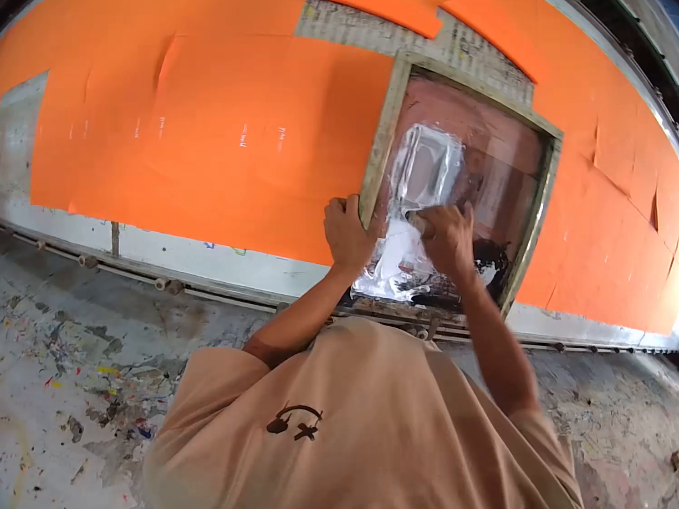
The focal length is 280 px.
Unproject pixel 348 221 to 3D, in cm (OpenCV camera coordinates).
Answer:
(1.7, -6.0, 51.4)

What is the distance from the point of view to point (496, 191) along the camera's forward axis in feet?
1.89

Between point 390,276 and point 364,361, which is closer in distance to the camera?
point 364,361

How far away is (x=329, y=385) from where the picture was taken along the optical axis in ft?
0.86

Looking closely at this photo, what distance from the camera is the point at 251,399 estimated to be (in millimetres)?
234

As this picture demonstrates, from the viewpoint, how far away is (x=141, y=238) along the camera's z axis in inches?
22.16

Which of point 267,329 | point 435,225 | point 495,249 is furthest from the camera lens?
point 495,249

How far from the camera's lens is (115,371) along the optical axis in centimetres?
67.8

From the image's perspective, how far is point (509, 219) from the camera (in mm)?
595

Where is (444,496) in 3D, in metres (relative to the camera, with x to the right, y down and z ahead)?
(0.079, 0.177, 0.136)

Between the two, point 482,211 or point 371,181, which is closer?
point 371,181

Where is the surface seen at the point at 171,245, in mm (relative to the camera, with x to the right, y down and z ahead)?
(-391, -26, 572)

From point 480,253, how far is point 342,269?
0.35 metres

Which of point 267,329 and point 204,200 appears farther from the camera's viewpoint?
point 204,200

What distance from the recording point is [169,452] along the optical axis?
14.1 cm

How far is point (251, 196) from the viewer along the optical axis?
56.8 cm

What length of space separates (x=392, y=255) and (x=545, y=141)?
1.606ft

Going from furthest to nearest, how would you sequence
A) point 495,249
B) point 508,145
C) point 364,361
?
point 495,249, point 508,145, point 364,361

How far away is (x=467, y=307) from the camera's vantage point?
429mm

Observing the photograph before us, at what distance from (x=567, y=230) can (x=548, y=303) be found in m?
0.23

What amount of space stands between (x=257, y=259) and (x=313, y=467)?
48.4 centimetres

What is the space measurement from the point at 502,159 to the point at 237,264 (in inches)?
25.41

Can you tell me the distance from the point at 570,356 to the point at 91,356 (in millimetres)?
2862
